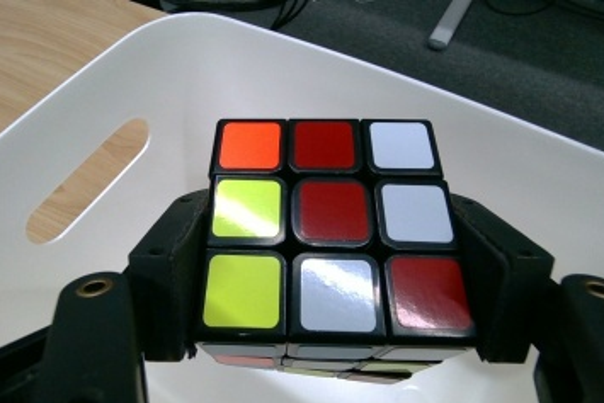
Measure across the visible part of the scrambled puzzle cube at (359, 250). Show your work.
True size ≈ 5.7 cm
Edges: (208, 250), (456, 250)
Apparent size = 456 - 208 = 248 px
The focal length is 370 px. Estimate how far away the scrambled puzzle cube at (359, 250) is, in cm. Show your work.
Depth = focal length * true size / apparent size = 370 * 5.7 / 248 = 8.5 cm
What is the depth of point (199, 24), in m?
0.184
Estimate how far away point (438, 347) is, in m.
0.076
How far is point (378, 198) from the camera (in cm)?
9.1
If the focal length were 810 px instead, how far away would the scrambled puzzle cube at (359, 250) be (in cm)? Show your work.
Depth = focal length * true size / apparent size = 810 * 5.7 / 248 = 18.6 cm
